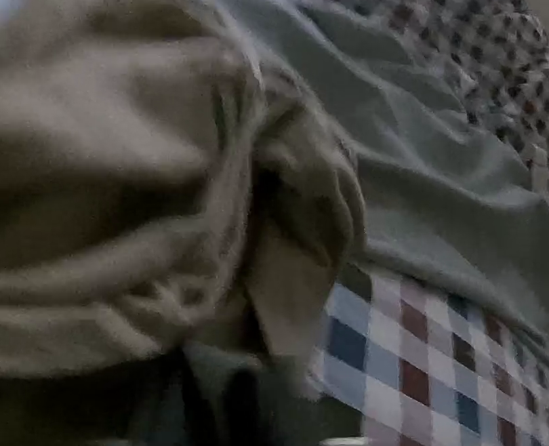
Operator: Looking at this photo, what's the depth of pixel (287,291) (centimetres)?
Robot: approx. 16.6 cm
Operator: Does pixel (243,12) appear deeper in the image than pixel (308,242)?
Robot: yes
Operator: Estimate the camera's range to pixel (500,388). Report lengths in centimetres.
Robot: approx. 26.1 cm
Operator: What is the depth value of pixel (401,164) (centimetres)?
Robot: approx. 30.6 cm
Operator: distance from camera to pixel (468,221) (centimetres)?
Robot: approx. 33.7 cm
